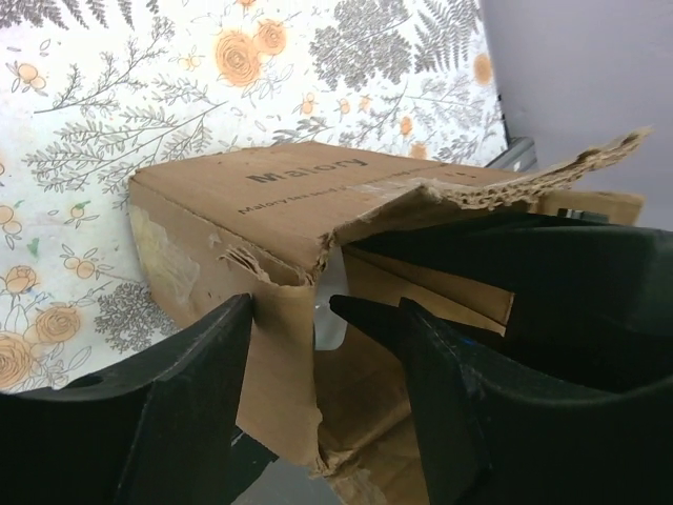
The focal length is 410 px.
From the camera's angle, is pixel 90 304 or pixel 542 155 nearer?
pixel 90 304

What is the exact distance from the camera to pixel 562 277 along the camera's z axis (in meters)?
0.107

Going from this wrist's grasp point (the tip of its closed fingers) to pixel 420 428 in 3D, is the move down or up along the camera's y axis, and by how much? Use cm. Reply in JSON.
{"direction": "down", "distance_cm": 2.9}

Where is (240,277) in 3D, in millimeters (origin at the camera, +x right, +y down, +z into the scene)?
(-33, 8, 157)

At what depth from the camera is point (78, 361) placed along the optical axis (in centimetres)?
30.3

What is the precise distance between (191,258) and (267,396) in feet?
0.262

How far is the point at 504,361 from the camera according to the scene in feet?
0.289

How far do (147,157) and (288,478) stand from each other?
351 mm

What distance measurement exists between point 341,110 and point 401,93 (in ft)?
0.305

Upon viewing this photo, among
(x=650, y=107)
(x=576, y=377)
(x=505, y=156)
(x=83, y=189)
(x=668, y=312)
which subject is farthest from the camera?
(x=505, y=156)

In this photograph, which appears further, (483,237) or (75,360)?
(75,360)

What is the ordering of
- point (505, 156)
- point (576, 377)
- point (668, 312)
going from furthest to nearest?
point (505, 156), point (576, 377), point (668, 312)

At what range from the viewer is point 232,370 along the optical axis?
4.74 inches

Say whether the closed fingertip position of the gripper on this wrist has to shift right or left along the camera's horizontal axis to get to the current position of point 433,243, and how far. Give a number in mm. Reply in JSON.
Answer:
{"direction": "right", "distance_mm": 39}

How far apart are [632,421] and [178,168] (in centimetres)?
26.9

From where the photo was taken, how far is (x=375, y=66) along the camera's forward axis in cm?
44.4

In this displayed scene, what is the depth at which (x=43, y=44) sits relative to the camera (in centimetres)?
26.9

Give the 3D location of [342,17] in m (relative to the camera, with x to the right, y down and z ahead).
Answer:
(0.014, -0.239, 0.409)

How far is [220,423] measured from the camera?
0.107 meters

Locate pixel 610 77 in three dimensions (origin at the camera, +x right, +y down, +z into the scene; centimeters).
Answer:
(36.0, -22.8, 52.0)

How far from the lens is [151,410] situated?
0.217ft

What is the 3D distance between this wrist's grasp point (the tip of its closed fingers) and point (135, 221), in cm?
19.1

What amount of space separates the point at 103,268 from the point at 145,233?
0.066 m

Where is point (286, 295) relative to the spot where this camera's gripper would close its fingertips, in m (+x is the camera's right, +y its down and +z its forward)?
(-0.012, -0.006, -0.018)

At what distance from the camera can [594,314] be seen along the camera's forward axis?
0.317 feet

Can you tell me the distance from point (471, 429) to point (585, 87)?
2.060 ft

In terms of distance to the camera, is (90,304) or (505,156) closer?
(90,304)
